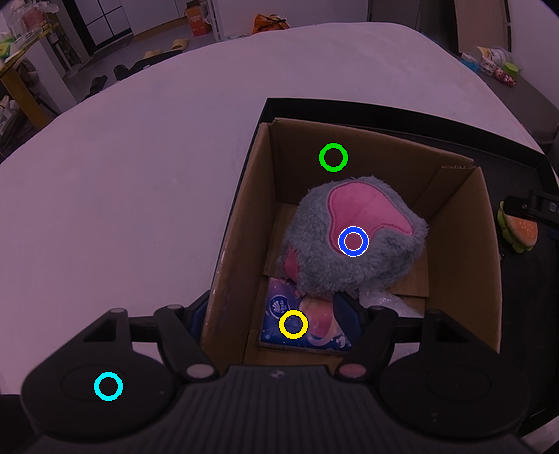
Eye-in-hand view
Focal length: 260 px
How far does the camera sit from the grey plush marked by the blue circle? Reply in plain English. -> Measured from the camera, the grey plush marked by the blue circle is 13.0 centimetres away.
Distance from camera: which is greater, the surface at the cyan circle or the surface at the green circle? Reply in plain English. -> From the camera's viewpoint, the farther of the surface at the cyan circle and the surface at the green circle is the surface at the green circle.
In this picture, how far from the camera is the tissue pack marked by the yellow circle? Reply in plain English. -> As far as I can tell, the tissue pack marked by the yellow circle is 15.6 centimetres from the camera.
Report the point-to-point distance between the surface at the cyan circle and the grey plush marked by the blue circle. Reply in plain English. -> The actual distance between the surface at the cyan circle and the grey plush marked by the blue circle is close to 12.2 centimetres.
